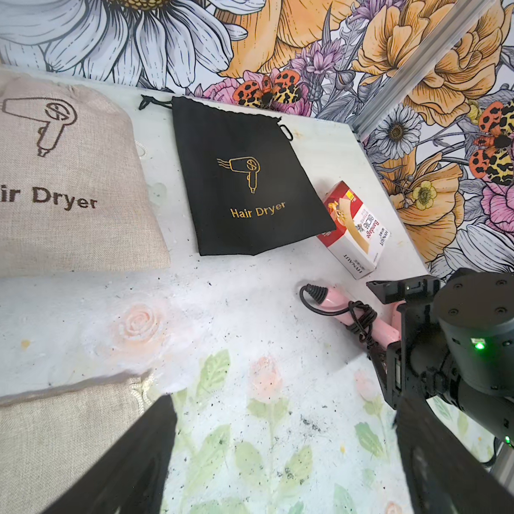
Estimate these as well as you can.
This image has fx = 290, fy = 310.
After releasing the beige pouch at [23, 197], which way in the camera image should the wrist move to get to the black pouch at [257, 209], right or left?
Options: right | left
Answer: right
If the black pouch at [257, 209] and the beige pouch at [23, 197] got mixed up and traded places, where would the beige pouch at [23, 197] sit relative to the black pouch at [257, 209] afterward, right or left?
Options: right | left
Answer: right
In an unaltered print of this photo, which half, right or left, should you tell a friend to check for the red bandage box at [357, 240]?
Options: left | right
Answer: right
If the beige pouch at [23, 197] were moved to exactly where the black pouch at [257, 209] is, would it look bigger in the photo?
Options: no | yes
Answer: no
